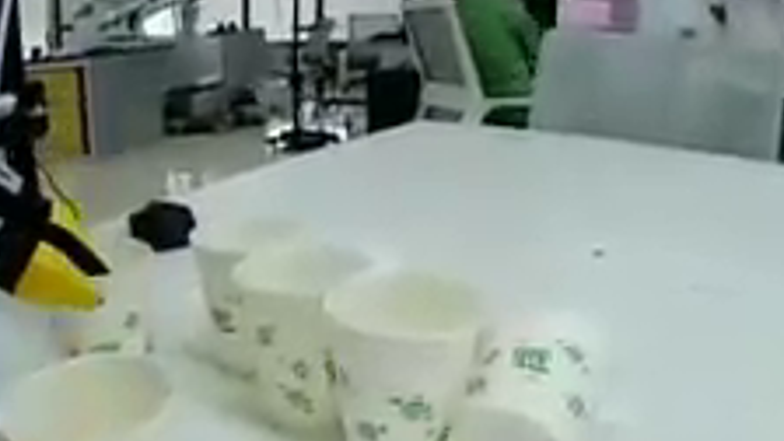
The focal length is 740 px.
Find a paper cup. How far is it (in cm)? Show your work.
Position in the image: (299, 397)
Endpoints: (270, 414), (307, 244)
Size in the image = sqrt((307 - 270)^2 + (414 - 244)^2) = 174 px
True size: about 9.7 cm
Depth = focal length * true size / size in the image = 740 * 9.7 / 174 = 41.3 cm
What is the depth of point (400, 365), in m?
0.32
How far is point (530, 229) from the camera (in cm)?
74.7
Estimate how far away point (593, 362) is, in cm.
36.1
